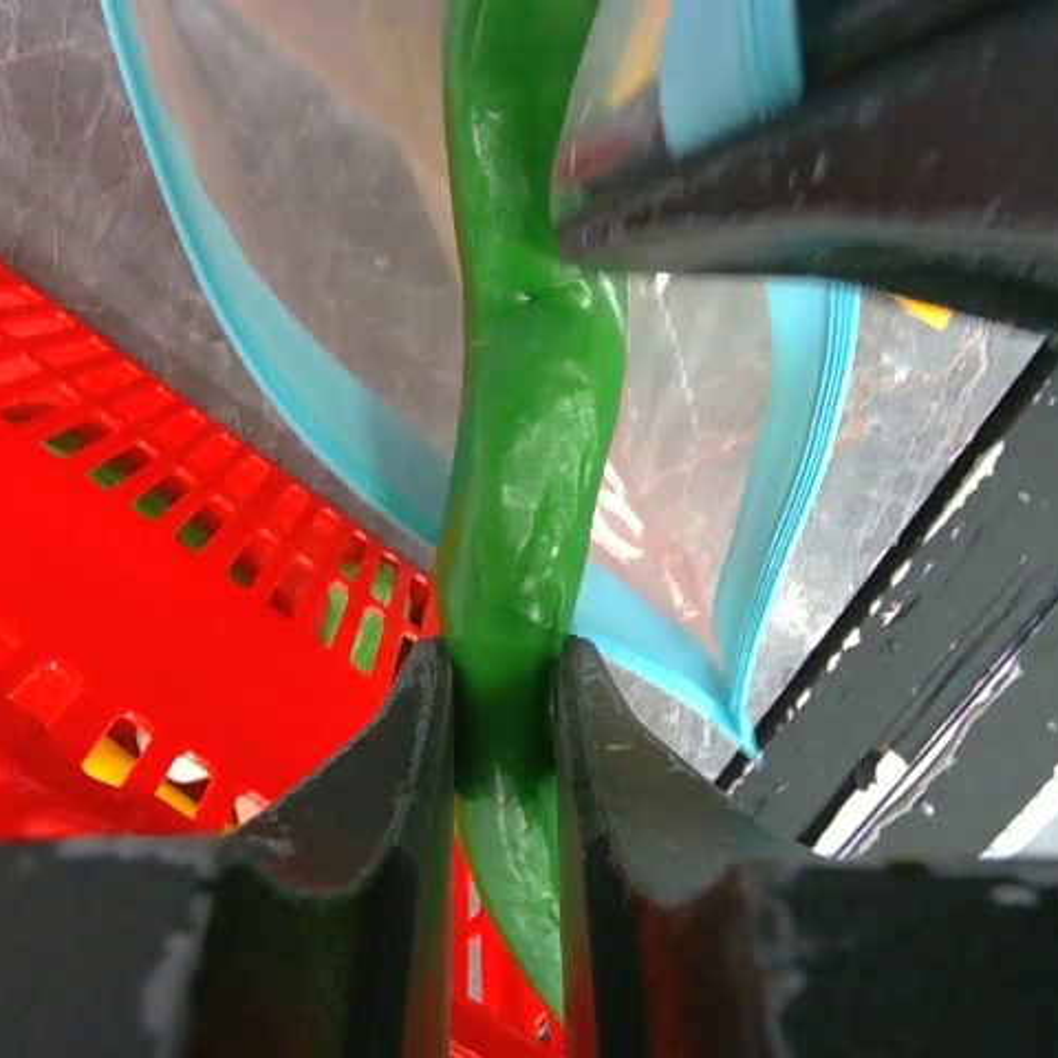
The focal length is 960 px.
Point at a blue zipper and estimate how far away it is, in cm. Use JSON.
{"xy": [807, 441], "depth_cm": 14.7}
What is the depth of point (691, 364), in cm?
35.3
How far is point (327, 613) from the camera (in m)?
0.309
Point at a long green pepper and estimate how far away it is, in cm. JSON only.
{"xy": [525, 419], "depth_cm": 11.8}
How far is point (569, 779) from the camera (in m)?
0.104
